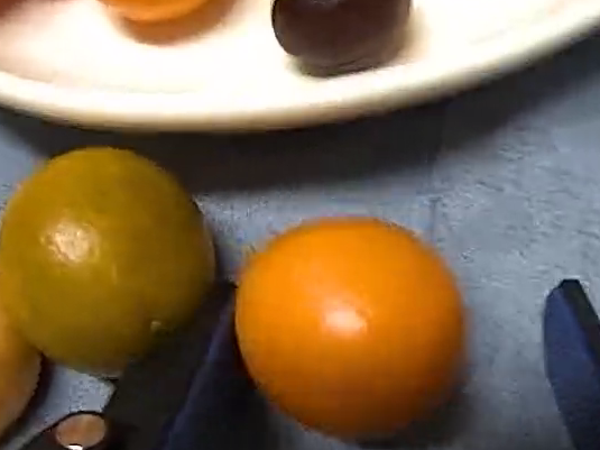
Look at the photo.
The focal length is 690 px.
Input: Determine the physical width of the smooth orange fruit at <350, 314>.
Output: 3.4cm
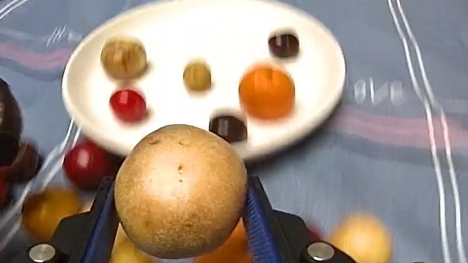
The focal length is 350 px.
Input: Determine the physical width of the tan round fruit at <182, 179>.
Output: 4.0cm
